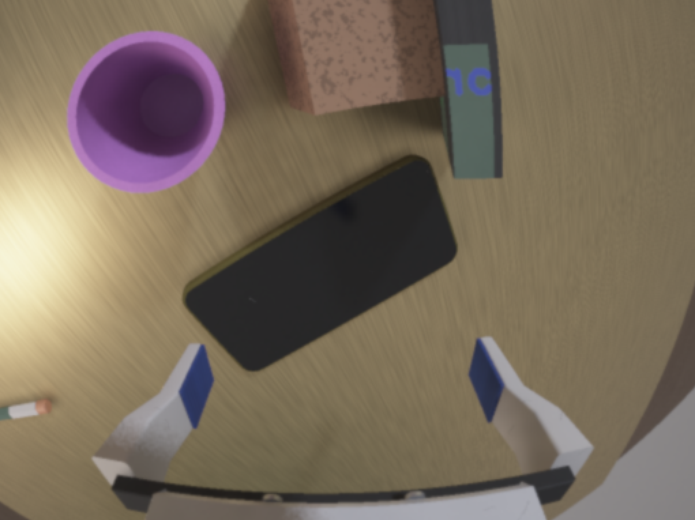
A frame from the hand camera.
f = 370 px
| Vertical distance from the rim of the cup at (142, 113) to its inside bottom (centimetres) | 5.8 cm |
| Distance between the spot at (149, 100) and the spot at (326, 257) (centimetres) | 12.1 cm |
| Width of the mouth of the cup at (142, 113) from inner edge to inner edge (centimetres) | 4.6 cm |
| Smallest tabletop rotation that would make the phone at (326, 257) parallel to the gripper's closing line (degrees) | 25 degrees |
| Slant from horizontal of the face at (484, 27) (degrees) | 28 degrees |
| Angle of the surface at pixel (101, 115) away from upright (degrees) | 7 degrees |
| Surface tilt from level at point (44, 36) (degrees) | 0 degrees |
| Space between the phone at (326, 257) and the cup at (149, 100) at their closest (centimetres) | 6.2 cm |
